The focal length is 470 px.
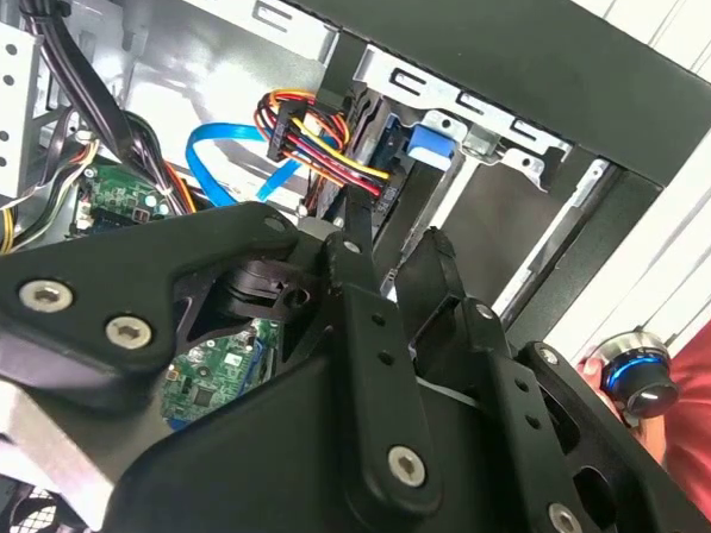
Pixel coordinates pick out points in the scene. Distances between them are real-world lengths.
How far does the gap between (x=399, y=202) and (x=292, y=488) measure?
0.477 feet

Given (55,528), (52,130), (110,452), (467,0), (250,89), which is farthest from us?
(55,528)

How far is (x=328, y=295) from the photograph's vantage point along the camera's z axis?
0.332 feet

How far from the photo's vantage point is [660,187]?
0.172 meters

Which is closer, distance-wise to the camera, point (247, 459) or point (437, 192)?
point (247, 459)

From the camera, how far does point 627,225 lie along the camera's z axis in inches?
7.04

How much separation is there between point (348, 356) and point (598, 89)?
0.133m

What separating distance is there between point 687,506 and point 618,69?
12.9cm

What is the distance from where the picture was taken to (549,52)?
148 mm

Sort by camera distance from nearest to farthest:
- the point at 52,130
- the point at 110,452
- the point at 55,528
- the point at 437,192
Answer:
the point at 110,452 < the point at 437,192 < the point at 52,130 < the point at 55,528

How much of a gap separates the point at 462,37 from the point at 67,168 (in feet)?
0.910

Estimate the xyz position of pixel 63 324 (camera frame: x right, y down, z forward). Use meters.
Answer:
(-0.038, 0.008, 0.062)

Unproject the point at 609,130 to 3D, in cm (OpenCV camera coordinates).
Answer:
(8.8, -4.7, 16.0)

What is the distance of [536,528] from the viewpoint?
0.063 m

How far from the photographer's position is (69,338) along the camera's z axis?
2.39 inches

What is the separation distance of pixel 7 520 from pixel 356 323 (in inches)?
14.77

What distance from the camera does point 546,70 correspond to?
15.0 cm

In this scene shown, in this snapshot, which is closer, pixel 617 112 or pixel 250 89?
pixel 617 112

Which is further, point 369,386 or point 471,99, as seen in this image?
point 471,99

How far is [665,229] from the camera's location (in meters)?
0.382

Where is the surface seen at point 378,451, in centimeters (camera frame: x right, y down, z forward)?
(0.3, 2.5, 6.3)

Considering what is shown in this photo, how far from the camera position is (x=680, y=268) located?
0.403 metres

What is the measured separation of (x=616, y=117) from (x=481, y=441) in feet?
0.425
